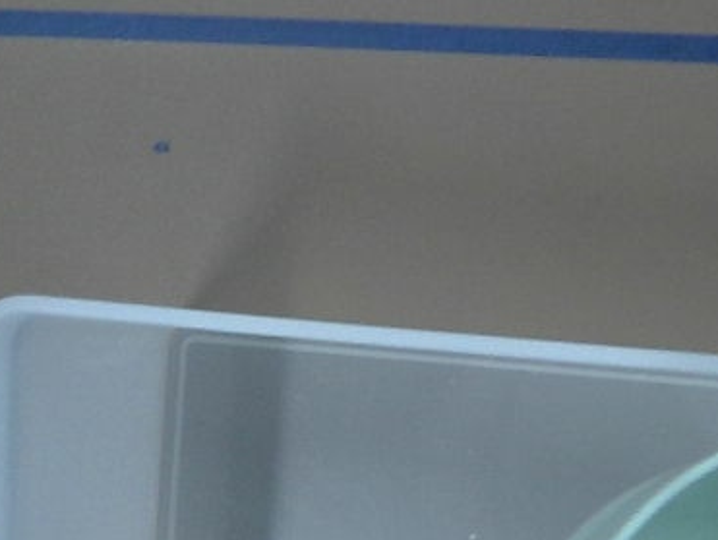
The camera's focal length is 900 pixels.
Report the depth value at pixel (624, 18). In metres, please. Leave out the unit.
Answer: 0.305
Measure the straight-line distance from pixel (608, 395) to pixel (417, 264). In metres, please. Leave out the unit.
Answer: 0.080
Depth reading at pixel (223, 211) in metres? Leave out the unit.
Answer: 0.329
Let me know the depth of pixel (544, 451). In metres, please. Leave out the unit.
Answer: 0.306
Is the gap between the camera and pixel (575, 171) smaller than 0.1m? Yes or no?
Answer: No
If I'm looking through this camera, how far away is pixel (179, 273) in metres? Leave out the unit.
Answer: 0.332
